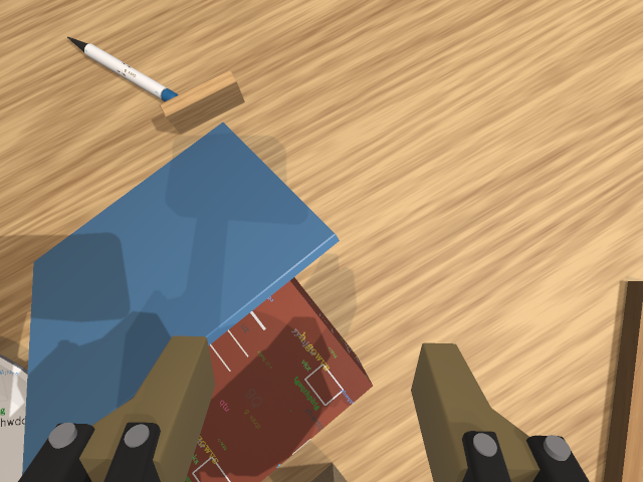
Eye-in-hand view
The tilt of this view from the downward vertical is 7 degrees.
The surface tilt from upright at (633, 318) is 0 degrees.
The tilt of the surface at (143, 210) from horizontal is 37 degrees.
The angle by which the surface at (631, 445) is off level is 2 degrees.
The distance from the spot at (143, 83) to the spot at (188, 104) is 50 mm.
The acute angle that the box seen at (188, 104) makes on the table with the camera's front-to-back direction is 57 degrees.
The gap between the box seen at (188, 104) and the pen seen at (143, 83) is 11 mm.
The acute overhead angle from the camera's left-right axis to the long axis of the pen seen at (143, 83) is 31 degrees.
